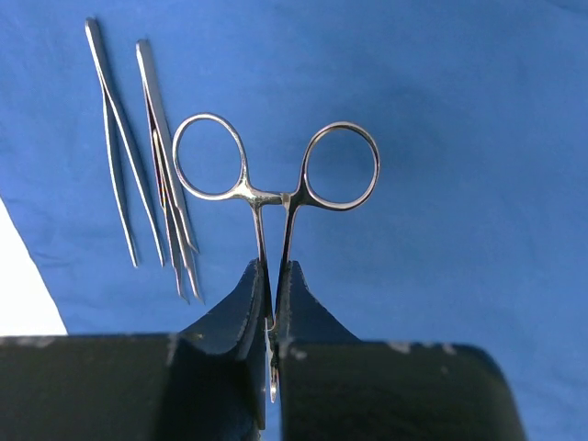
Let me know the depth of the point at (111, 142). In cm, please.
Close to 19 cm.
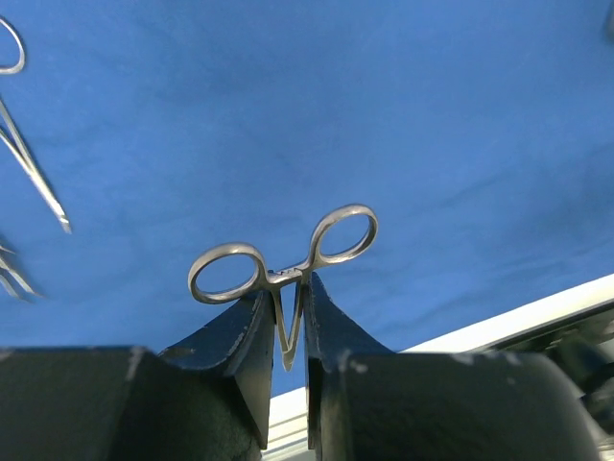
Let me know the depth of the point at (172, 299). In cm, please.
Close to 30 cm.
